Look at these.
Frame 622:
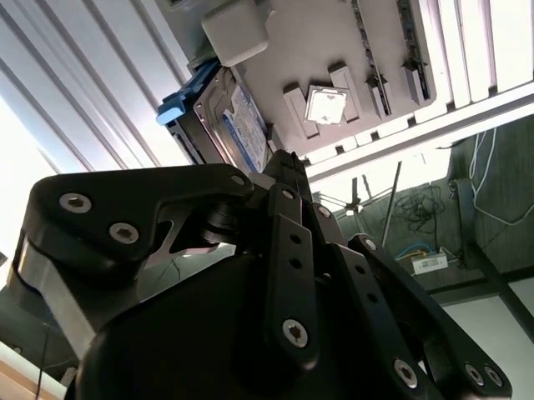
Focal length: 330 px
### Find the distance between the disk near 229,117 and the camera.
About 24.0 centimetres.

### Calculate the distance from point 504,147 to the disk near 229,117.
Around 138.4 centimetres, point to point.

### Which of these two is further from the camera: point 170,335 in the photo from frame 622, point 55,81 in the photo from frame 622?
Point 55,81 in the photo from frame 622, it's more distant.

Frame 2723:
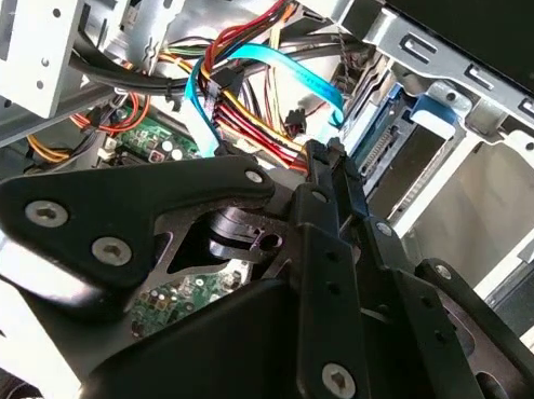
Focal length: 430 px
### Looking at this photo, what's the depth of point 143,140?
Approximately 34.1 centimetres.

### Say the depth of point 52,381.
It's about 6.9 centimetres away.

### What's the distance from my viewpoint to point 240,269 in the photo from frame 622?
Its depth is about 8.5 centimetres.

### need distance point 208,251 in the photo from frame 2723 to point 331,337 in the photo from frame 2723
Best guess: 4.6 centimetres.

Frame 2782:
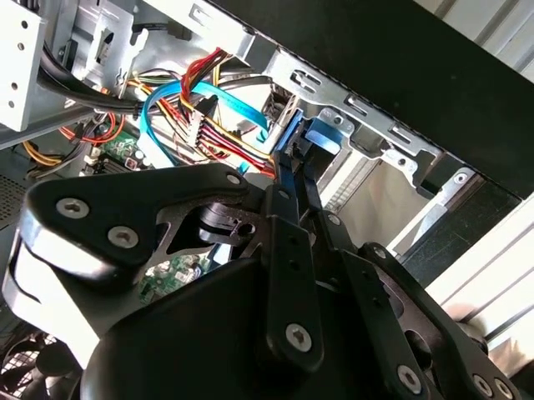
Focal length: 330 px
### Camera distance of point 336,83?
It's about 13.2 centimetres away.

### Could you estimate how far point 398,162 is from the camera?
Somewhere near 15.4 centimetres.

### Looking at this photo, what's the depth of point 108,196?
It's roughly 7.9 centimetres from the lens.

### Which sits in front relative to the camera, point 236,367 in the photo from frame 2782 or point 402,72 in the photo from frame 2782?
The closer one is point 236,367 in the photo from frame 2782.

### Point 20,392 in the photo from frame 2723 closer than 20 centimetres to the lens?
Nope

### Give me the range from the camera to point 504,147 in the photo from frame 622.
124.9 centimetres.

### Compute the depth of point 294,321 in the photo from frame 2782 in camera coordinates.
Close to 6.9 centimetres.

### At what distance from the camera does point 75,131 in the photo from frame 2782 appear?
Its depth is about 28.5 centimetres.

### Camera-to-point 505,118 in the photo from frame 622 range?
Depth: 34.0 centimetres.

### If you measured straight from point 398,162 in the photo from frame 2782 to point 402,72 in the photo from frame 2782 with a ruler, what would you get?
Straight line: 4.5 centimetres.

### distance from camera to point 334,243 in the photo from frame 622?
I'd estimate 10.4 centimetres.

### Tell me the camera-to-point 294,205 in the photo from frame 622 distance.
About 11.8 centimetres.

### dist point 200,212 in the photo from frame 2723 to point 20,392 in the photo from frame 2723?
Best guess: 34.8 centimetres.

